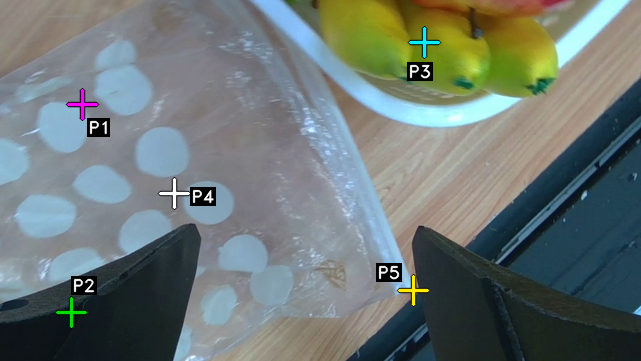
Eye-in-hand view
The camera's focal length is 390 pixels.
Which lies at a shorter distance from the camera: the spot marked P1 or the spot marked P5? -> I'd say the spot marked P1.
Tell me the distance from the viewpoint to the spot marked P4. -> 0.220 meters or so.
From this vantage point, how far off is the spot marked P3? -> The depth is 0.154 meters.
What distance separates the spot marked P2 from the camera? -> Roughly 0.069 meters.
